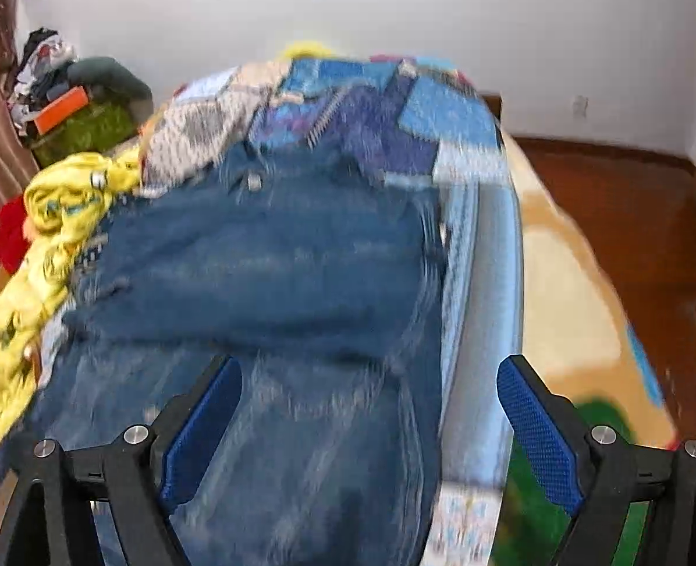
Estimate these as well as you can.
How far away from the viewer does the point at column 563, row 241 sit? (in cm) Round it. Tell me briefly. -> Estimated at 36 centimetres.
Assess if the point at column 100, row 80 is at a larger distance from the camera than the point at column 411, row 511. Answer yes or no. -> yes
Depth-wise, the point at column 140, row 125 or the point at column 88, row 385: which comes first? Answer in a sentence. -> The nearer one is the point at column 88, row 385.
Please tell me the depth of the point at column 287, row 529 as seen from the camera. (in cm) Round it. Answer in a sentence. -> It's roughly 17 centimetres from the lens.
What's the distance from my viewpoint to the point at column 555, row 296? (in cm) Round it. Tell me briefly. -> About 31 centimetres from the camera.
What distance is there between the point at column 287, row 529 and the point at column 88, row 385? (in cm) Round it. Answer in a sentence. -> They're about 27 centimetres apart.
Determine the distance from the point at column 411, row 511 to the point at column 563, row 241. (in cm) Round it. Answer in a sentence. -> I'd say 33 centimetres.
